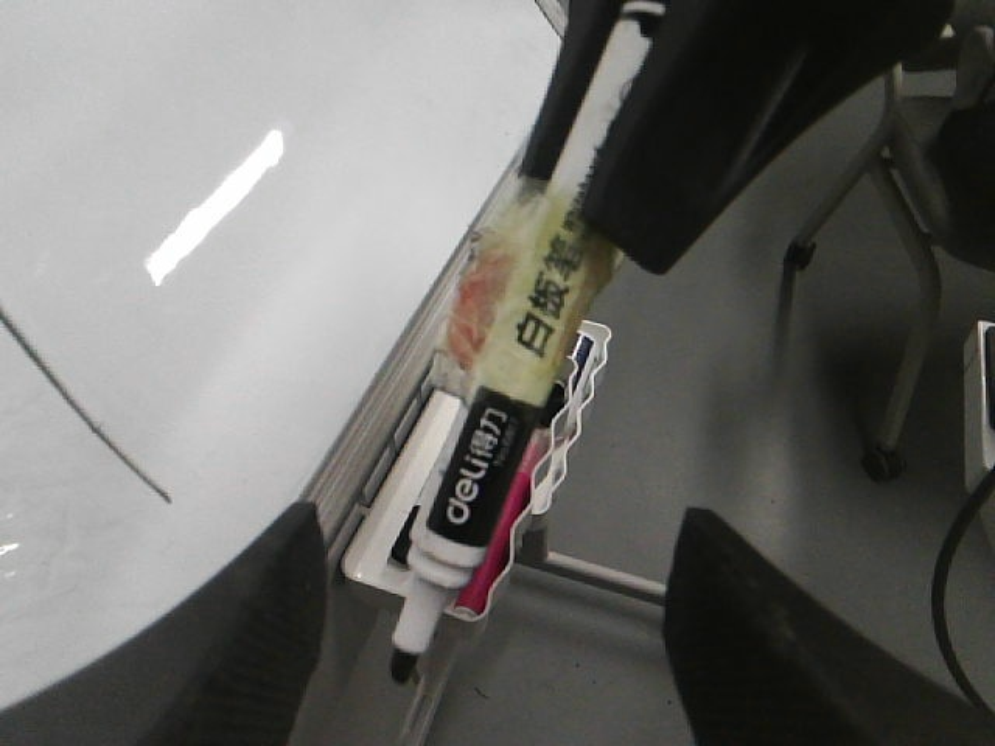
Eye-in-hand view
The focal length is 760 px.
If I want the jaws centered on the marker at (513, 375) vertically in the wrist view, how far up or down do I go? Up 1.1 centimeters
6 centimeters forward along the gripper axis — would that still leave it short of the marker at (513, 375)? Yes or no? No
My fingers vs the marker at (513, 375): how far apart, left to right? Right 0.4 centimeters
